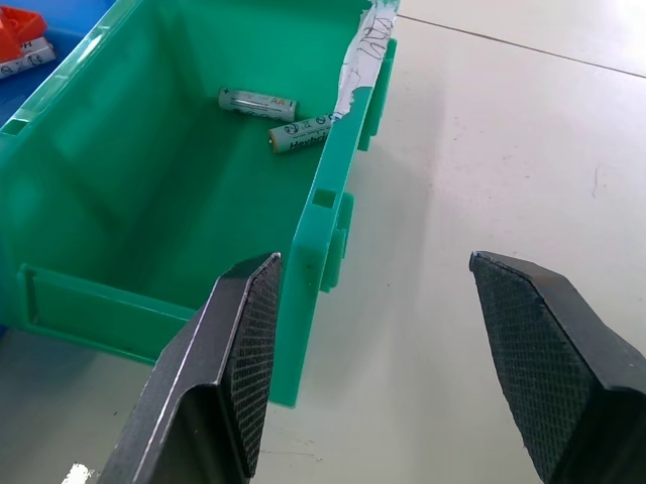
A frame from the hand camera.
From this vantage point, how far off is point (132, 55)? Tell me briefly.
The camera sees point (132, 55) at a depth of 19.1 centimetres.

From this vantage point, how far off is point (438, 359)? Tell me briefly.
The camera sees point (438, 359) at a depth of 18.2 centimetres.

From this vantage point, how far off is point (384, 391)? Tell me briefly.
The camera sees point (384, 391) at a depth of 17.3 centimetres.

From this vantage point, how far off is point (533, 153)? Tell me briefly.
The camera sees point (533, 153) at a depth of 25.8 centimetres.

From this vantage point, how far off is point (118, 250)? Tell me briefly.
The camera sees point (118, 250) at a depth of 19.8 centimetres.

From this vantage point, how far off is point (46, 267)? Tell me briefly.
The camera sees point (46, 267) at a depth of 15.4 centimetres.

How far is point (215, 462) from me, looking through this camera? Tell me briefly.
The z-distance from the camera to point (215, 462) is 6.1 centimetres.

